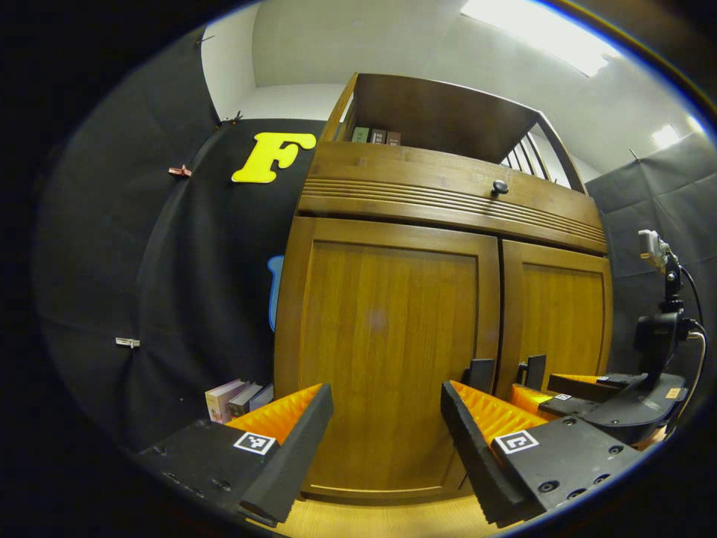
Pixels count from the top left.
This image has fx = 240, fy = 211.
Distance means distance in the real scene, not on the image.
How far do you reckon pixel (396, 144) is from pixel (285, 107)? A rough figure will do. Say it as you would aloud. eight hundred forty-five millimetres
In this picture, how far from the camera is pixel (293, 377)? A rough figure will do. Say it as you would aloud. two hundred fifty-three millimetres
Need depth of pixel (493, 210) from the camera. A rough figure will do. Say it as you would aloud. three hundred four millimetres
Estimate the camera's range to pixel (396, 144). A rough figure will do. Say it as you would aloud. six hundred twelve millimetres
Between pixel (570, 158) and pixel (285, 107), which is at greater depth? pixel (285, 107)
